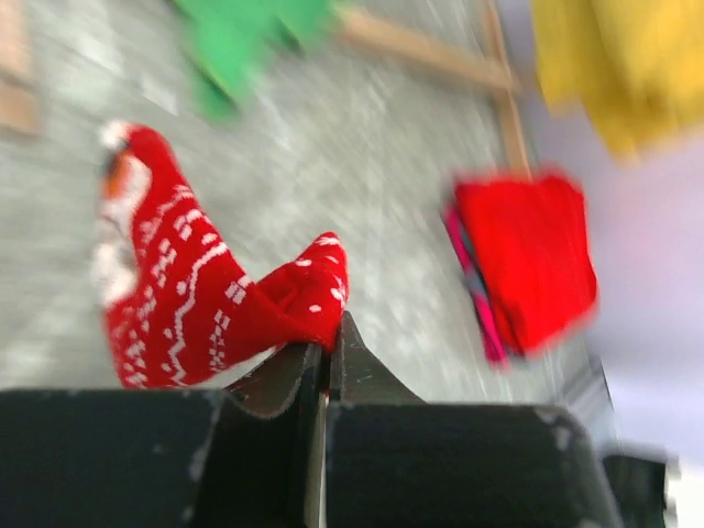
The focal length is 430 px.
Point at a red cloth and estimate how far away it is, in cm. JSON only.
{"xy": [526, 226], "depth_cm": 53.6}
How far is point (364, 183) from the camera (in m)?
0.43
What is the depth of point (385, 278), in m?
0.43
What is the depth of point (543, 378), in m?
0.60
